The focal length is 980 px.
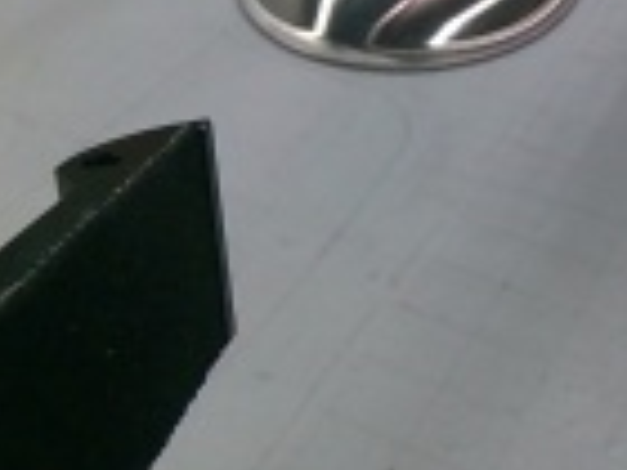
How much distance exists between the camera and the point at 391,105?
14.11 inches

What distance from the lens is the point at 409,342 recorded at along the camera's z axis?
0.937 feet

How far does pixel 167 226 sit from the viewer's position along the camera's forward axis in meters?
0.089

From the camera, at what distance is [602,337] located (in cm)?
27.7

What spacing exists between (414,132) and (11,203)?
13.2 centimetres

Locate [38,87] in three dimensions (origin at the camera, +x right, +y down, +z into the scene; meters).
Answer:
(-0.098, -0.056, 0.388)

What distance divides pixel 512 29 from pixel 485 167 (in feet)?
0.253

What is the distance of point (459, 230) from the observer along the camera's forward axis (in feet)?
1.024

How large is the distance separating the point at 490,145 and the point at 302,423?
0.394 ft

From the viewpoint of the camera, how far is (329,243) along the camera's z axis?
31.6cm

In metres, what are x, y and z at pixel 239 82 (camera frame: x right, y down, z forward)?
(-0.026, -0.057, 0.376)

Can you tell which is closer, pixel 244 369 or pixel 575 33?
pixel 244 369

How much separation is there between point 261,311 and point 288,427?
0.041 metres

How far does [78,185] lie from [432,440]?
0.634 ft

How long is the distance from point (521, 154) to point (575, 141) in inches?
0.81

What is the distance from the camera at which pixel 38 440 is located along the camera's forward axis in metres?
0.074

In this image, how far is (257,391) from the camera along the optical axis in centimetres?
28.2

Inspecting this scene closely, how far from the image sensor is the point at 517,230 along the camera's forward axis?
0.309m

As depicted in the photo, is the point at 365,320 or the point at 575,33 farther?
the point at 575,33

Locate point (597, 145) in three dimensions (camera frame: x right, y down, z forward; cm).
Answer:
(9.9, -3.1, 33.0)
